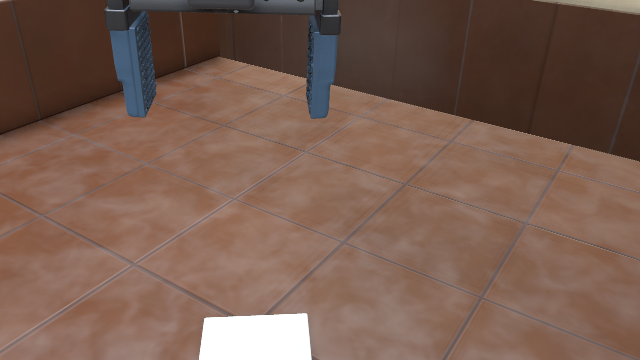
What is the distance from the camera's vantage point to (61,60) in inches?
33.00

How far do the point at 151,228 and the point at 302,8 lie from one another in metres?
0.386

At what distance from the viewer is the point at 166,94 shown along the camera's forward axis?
94.4 cm

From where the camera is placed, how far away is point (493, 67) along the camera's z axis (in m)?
1.444

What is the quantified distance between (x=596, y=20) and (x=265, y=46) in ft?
3.234

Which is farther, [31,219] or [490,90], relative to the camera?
[490,90]

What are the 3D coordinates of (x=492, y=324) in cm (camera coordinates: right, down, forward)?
(15.1, 12.7, 49.2)

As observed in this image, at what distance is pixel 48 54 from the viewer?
81.8cm

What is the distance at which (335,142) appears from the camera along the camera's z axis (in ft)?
2.622

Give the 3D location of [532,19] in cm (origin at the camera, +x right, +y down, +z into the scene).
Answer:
(51.0, -38.5, 134.4)

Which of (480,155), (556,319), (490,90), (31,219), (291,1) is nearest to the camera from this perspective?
(291,1)

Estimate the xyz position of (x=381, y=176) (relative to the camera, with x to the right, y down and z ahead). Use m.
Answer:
(0.079, -0.004, 0.716)

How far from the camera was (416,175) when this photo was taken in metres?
0.721

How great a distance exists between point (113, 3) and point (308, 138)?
1.732ft

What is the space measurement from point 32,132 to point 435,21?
104.6cm

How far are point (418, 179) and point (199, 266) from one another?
0.304 meters

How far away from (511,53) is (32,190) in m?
1.153

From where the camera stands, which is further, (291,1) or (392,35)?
(392,35)

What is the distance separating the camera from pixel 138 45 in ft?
1.001

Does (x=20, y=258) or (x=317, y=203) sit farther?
(x=317, y=203)

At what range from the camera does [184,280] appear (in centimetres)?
53.3

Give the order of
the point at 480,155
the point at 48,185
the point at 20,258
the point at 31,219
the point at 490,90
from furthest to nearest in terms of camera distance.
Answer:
the point at 490,90, the point at 480,155, the point at 48,185, the point at 31,219, the point at 20,258

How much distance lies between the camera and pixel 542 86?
1.396 meters
